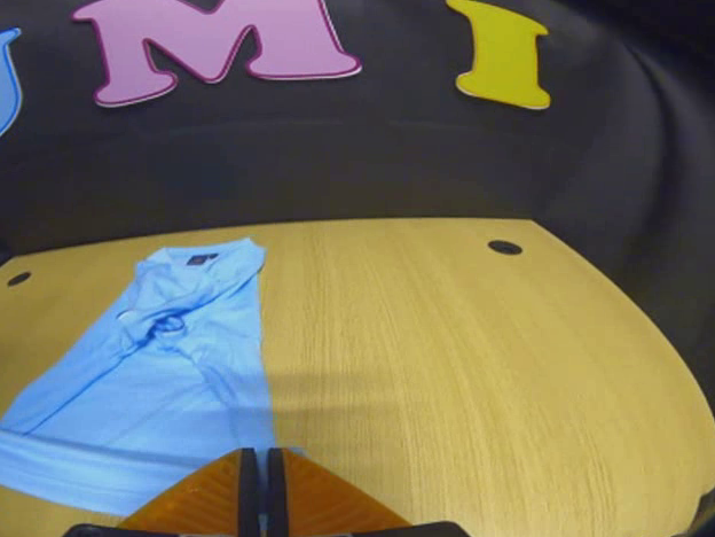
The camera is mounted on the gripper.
**Question:** What's the camera's distance to the shirt at (165,381)?
**Answer:** approx. 25.6 cm

**Question:** Is the gap between the camera and pixel (253,413) smaller than 50 cm? (yes/no)
**Answer:** yes

**Question:** depth of pixel (417,401)
**Answer:** approx. 26.4 cm

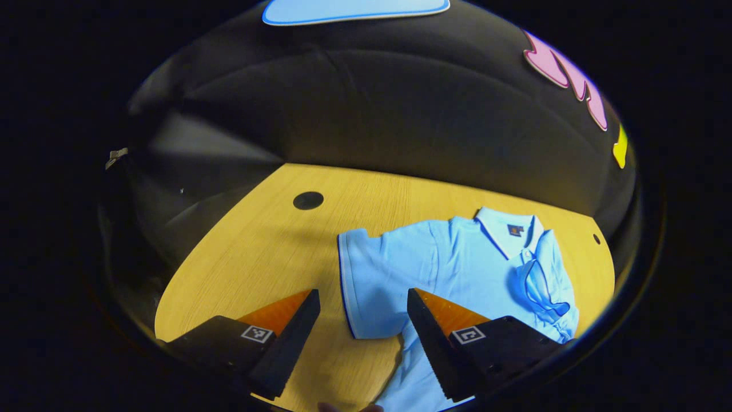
**Question:** What's the camera's distance to the light blue shirt at (457,269)?
**Answer:** approx. 21.1 cm

**Question:** Is the gap between the camera and pixel (294,262) smaller than 9.1 cm? (yes/no)
**Answer:** no

**Question:** depth of the wooden worktop at (257,257)
**Answer:** approx. 19.4 cm

